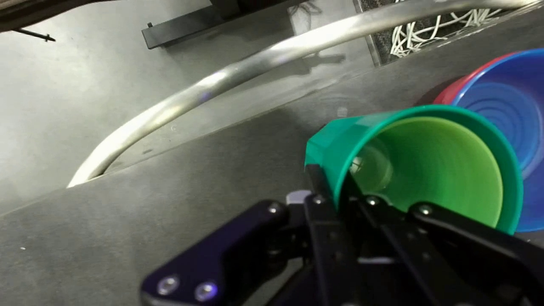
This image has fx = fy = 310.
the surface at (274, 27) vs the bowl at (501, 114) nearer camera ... bowl at (501, 114)
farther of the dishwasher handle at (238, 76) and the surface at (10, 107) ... surface at (10, 107)
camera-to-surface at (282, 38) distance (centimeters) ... 105.6
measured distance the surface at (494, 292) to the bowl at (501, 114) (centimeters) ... 19.2
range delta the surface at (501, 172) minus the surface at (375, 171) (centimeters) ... -7.5
